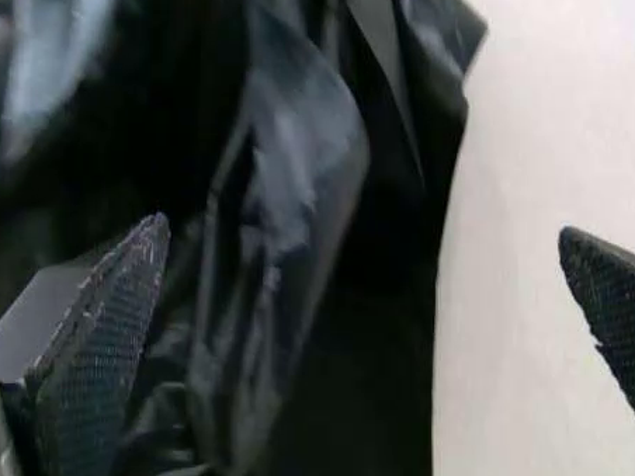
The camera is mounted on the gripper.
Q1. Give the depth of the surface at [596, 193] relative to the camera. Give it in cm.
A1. 29.1

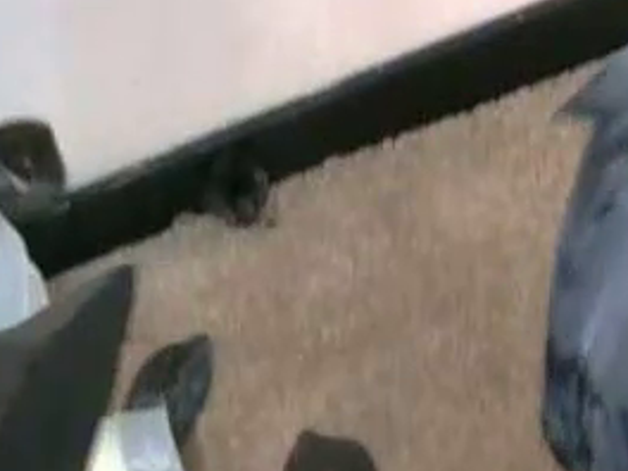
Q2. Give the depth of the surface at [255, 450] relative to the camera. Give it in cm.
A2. 49.6

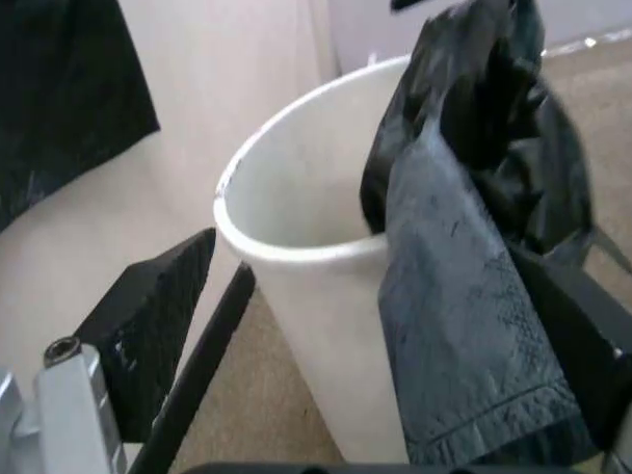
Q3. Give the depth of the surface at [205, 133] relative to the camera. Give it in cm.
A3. 56.9

